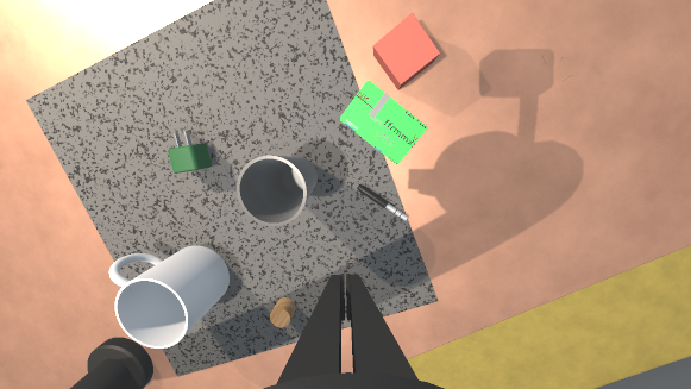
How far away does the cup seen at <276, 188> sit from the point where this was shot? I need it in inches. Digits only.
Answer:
14.2
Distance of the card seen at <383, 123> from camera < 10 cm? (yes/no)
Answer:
no
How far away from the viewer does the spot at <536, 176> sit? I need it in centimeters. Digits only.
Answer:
35.5
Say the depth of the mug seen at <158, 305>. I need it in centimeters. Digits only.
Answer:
39.1
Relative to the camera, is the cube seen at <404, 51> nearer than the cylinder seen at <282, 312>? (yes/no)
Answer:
yes
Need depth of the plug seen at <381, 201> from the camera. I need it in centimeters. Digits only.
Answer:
36.9
